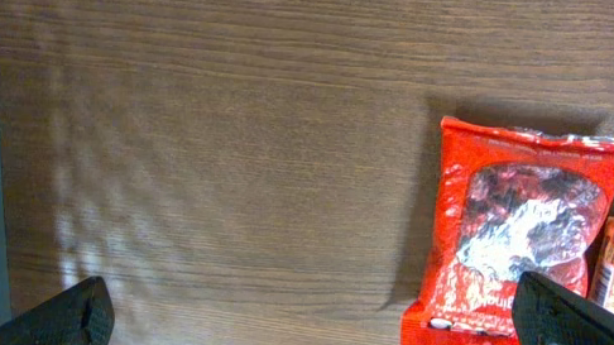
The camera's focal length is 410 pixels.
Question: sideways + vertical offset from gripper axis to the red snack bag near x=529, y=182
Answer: right by 12.8 centimeters and down by 5.1 centimeters

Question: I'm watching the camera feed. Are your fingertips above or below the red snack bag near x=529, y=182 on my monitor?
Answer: below

